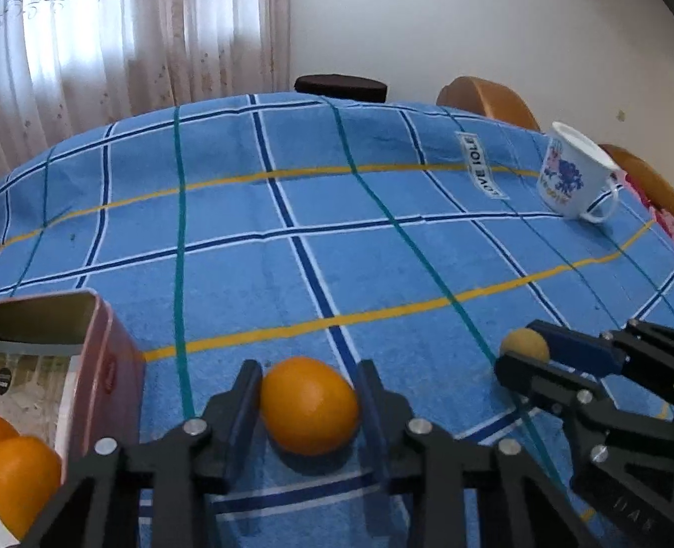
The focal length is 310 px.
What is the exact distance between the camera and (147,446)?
0.202 ft

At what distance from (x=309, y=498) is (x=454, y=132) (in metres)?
0.35

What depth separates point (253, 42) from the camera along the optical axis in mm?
1438

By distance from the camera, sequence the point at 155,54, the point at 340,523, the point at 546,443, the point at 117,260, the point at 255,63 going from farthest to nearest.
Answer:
the point at 255,63 > the point at 155,54 > the point at 117,260 > the point at 546,443 > the point at 340,523

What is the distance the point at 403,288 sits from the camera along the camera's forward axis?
0.584ft

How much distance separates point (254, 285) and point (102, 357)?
0.309 feet

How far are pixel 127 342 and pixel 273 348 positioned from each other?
70mm

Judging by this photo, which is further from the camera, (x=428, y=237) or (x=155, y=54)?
(x=155, y=54)

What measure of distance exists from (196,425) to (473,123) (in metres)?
0.40

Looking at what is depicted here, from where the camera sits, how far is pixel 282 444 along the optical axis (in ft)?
0.32

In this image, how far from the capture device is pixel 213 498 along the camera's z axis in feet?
0.28

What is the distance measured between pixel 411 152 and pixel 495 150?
0.13 m

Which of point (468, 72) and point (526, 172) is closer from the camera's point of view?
point (526, 172)

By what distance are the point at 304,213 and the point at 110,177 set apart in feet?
0.63

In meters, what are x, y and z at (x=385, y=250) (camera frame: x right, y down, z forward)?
(0.032, -0.016, 0.202)

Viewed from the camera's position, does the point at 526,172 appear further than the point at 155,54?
No

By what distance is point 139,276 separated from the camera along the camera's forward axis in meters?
0.17

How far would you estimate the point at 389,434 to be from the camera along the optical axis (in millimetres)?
75

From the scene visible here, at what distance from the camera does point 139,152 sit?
225mm

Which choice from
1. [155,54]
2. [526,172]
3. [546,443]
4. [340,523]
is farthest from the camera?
[155,54]

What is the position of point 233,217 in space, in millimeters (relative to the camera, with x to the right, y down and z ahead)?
(-75, -42, 212)

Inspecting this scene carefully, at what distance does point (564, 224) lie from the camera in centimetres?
28.2

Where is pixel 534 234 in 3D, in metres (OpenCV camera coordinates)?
(0.189, -0.040, 0.247)
